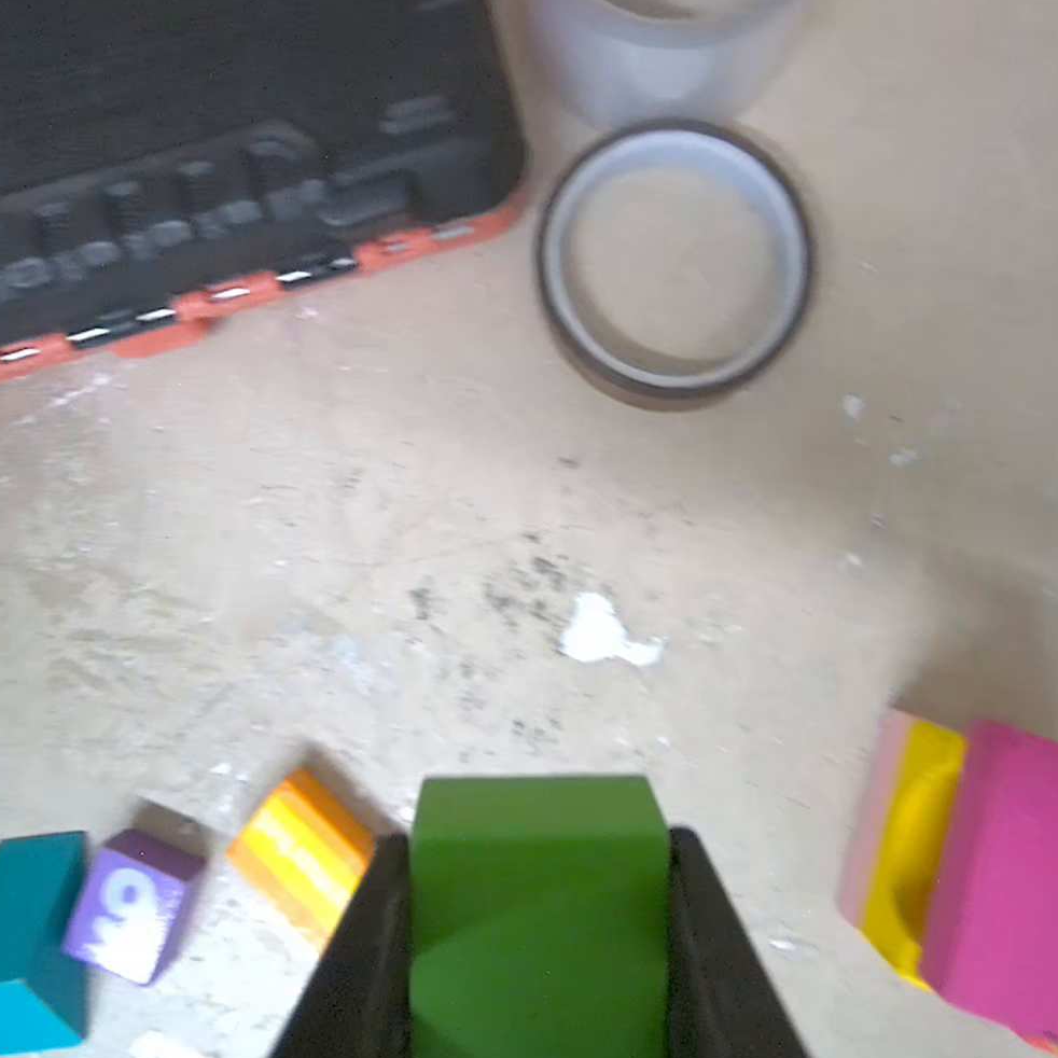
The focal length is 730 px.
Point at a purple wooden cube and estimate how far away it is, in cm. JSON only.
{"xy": [134, 903], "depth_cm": 21.5}
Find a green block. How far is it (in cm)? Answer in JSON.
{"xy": [4, 984], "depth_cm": 20.1}
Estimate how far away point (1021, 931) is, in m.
0.17
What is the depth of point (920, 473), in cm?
24.1
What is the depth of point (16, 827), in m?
0.23
